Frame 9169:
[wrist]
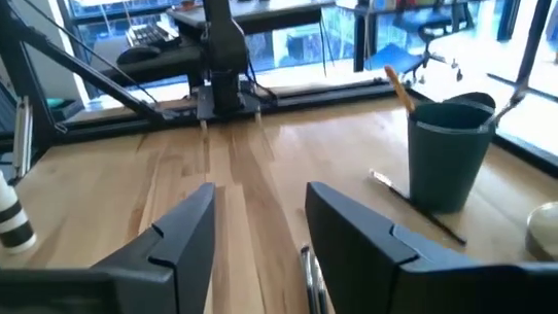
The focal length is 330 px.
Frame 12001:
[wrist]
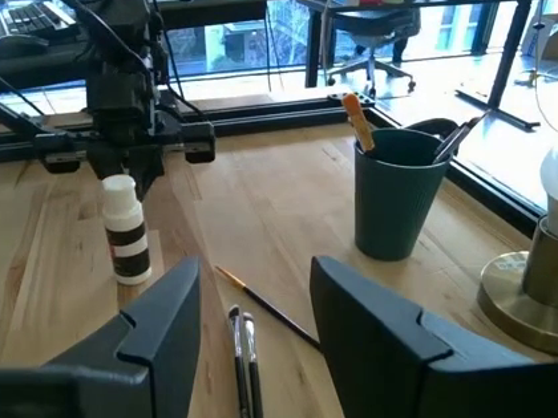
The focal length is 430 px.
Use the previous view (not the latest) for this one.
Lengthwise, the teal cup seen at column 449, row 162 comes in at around 12.2 centimetres.
